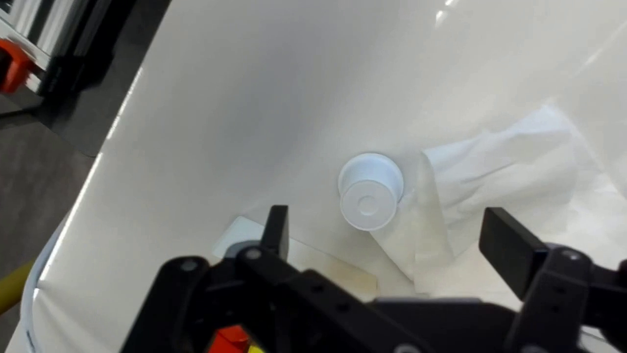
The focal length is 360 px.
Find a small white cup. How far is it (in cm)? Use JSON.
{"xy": [371, 175], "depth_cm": 24.3}
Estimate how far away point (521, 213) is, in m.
0.243
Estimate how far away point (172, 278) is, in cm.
10.1
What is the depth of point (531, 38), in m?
0.233
